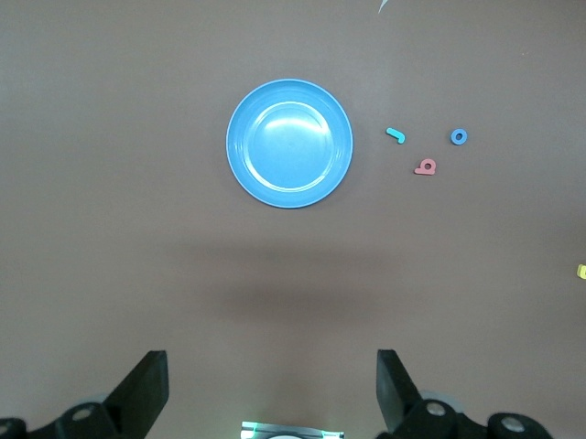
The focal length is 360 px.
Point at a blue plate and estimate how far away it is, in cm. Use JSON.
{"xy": [289, 132], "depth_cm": 56.6}
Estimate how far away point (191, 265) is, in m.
0.61
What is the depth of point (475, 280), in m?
0.61
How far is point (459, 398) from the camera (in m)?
0.65
